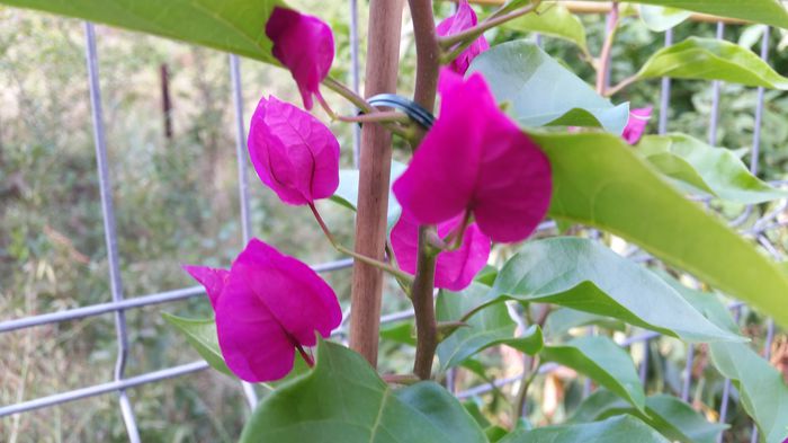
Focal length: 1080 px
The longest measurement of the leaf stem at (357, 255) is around 37 millimetres.
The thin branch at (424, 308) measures 6 millimetres across.
